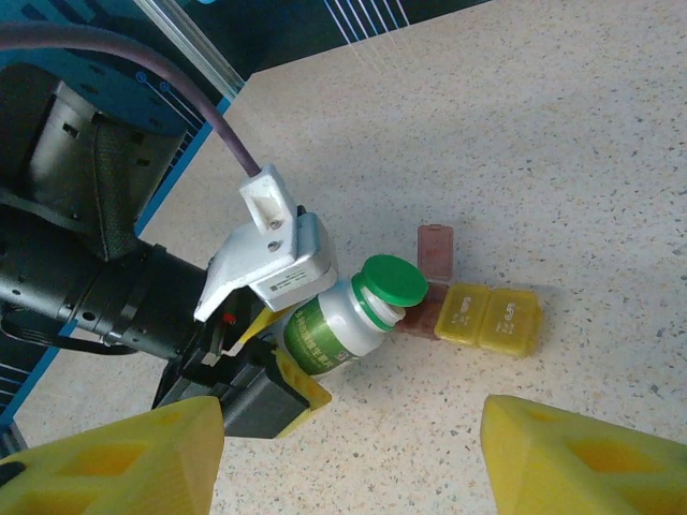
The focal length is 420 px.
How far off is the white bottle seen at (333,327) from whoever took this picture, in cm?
24.0 centimetres

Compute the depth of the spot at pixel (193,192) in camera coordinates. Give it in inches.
26.4 inches

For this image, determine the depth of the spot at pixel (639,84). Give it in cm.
32.0 centimetres

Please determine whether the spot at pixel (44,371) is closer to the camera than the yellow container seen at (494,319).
no

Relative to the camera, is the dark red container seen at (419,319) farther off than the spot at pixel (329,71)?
no

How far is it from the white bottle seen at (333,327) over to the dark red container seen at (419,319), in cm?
8.1 centimetres

